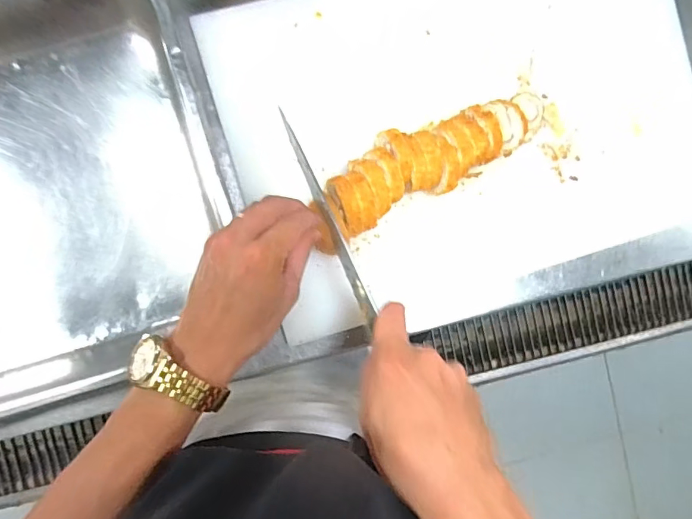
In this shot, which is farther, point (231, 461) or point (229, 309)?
point (229, 309)

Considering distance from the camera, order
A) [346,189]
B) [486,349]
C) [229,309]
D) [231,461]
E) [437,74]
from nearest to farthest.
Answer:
[231,461], [229,309], [346,189], [437,74], [486,349]

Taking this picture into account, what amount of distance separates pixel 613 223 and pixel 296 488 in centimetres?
40.1

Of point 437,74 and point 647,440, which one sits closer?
point 437,74

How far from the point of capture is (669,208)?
0.48 metres

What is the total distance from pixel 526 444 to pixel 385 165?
4.657ft

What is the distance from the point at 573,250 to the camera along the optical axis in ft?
1.54

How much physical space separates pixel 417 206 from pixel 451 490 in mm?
253

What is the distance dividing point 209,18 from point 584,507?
162.4cm

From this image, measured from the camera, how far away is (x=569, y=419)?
1.45 m

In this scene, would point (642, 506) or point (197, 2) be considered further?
point (642, 506)

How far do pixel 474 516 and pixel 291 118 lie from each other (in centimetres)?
35.3

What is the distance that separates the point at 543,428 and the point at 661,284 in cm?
59.8

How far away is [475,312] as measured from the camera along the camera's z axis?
1.521 feet

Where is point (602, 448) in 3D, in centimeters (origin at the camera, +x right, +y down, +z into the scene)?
(78.8, 58.0, 141.3)

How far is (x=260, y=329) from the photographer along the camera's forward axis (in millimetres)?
345

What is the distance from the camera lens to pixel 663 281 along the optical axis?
57.42 inches

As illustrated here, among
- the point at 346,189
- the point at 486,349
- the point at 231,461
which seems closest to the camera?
the point at 231,461

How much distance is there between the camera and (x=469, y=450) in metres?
0.29

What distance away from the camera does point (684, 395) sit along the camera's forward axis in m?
1.42

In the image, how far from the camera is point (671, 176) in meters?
0.47

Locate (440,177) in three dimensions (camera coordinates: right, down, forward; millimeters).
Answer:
(84, -73, 417)

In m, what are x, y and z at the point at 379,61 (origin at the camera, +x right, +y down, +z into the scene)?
(0.033, -0.189, 0.448)
